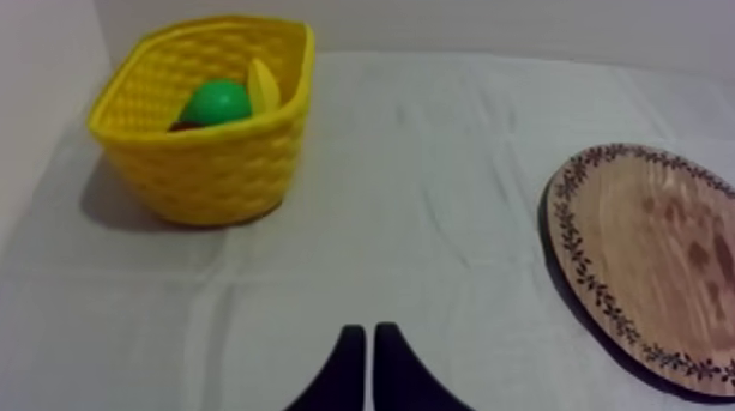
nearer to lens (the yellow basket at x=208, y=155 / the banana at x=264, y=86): The yellow basket.
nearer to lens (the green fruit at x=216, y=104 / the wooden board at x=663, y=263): The wooden board.
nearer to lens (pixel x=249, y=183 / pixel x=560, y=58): Pixel x=249, y=183.
